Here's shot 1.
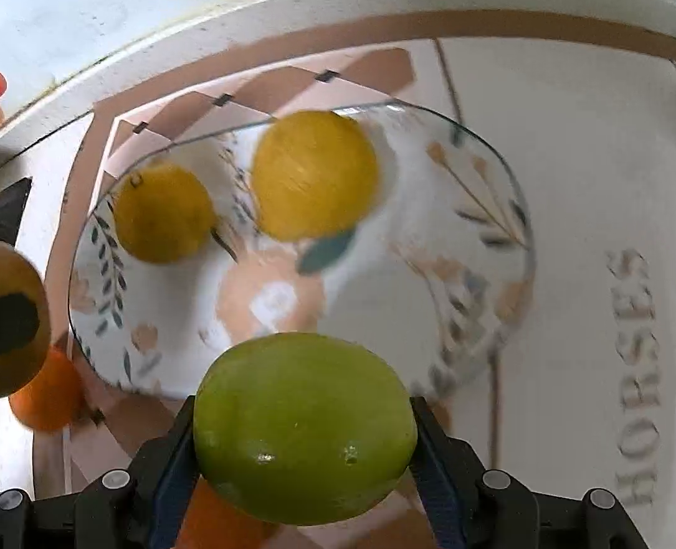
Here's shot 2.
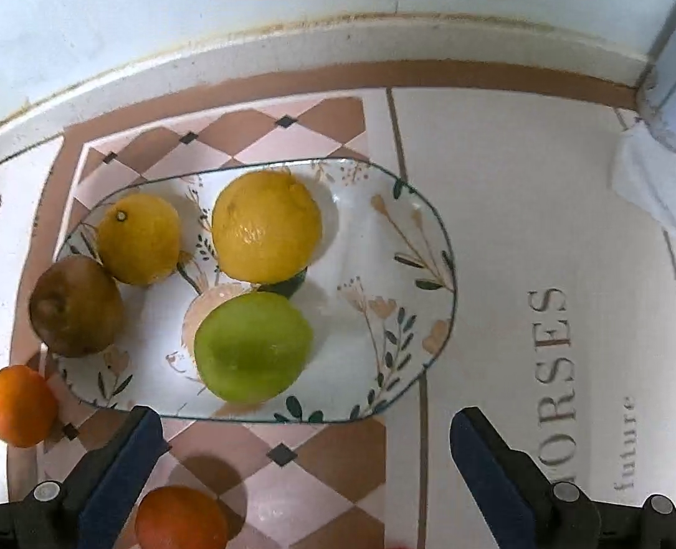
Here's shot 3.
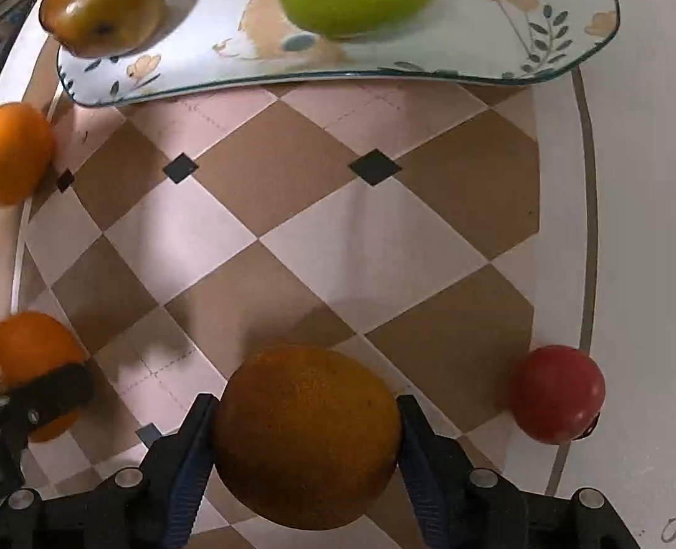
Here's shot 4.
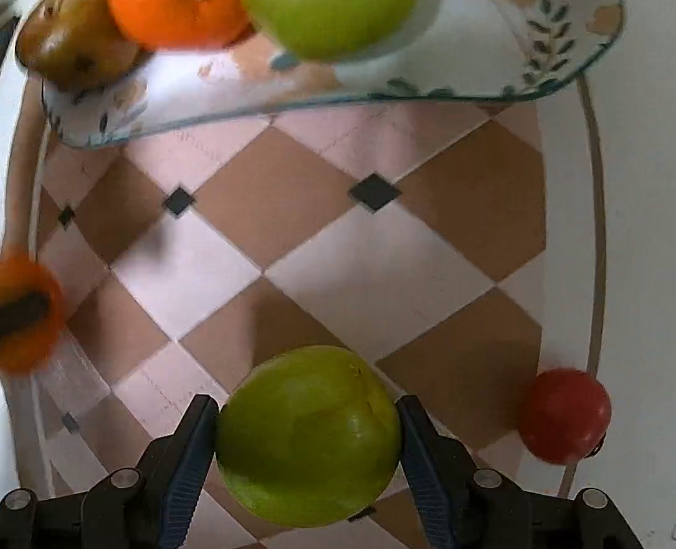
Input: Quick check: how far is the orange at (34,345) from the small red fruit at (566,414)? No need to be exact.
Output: around 21 cm
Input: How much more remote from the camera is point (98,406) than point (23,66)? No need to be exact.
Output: around 5 cm
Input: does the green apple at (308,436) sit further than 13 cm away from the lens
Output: no
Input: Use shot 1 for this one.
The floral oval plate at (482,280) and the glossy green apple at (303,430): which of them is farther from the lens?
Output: the floral oval plate
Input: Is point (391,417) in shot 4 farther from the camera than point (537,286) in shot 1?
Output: no
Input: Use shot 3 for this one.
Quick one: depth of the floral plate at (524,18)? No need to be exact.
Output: around 12 cm
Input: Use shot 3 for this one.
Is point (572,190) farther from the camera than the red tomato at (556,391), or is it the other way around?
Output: point (572,190)
